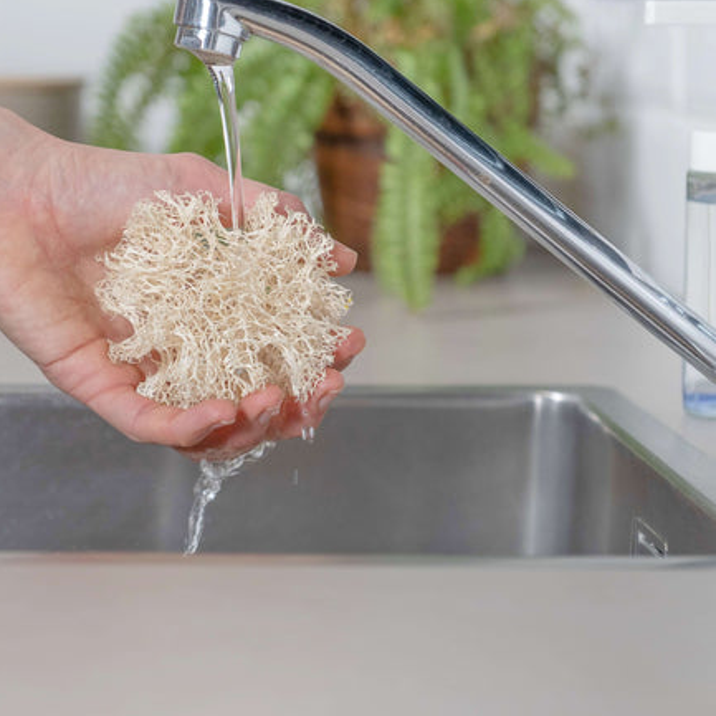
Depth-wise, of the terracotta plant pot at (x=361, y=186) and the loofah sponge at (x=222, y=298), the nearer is the loofah sponge.
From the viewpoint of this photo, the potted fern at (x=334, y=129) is 142.7 centimetres away.
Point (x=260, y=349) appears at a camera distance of 93.7 centimetres.
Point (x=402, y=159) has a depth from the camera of 132.7 centimetres.
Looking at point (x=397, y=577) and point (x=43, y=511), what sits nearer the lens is point (x=397, y=577).
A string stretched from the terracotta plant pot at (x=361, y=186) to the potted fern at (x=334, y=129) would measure 4.3 centimetres.
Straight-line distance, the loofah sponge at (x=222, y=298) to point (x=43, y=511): 23.7 centimetres.
